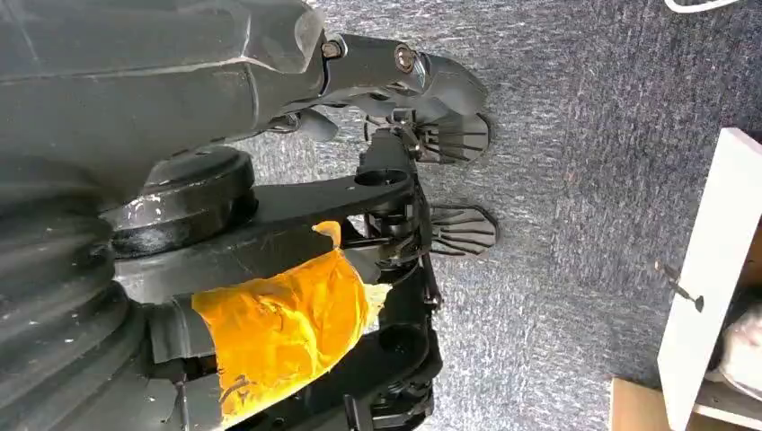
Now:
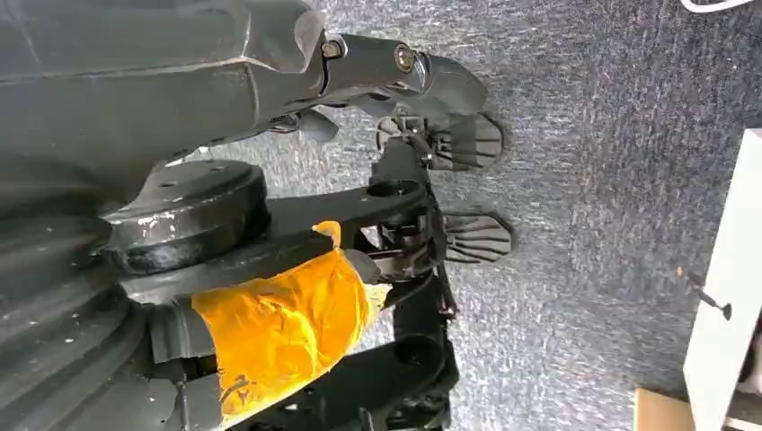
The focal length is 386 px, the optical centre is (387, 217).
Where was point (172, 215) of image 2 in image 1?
[157, 198]
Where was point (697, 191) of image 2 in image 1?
[675, 188]
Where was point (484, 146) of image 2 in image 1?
[471, 140]
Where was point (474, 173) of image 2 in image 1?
[461, 166]
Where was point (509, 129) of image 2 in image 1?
[495, 123]
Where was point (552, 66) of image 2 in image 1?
[539, 62]
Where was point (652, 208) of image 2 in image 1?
[632, 204]
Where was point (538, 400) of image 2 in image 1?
[519, 390]
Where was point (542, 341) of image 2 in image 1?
[523, 333]
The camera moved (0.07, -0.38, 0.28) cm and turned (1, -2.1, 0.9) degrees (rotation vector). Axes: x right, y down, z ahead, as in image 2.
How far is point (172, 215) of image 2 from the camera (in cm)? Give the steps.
Same point in image 1: (157, 198)
Lens distortion: small
With the camera's turn undone = (157, 198) rotated by (-1, 2.1, -0.9) degrees = (176, 208)
Disparity in y = 208 − 215 = -7 px, too small to triangulate
Depth by eye ≈ 21.3 cm
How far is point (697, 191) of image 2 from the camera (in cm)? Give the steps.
Same point in image 1: (675, 188)
Lens distortion: small
With the camera's turn undone = (675, 188) rotated by (-1, 2.1, -0.9) degrees = (697, 189)
Disparity in y = 189 − 191 = -2 px, too small to triangulate
Depth by eye ≈ 55.9 cm
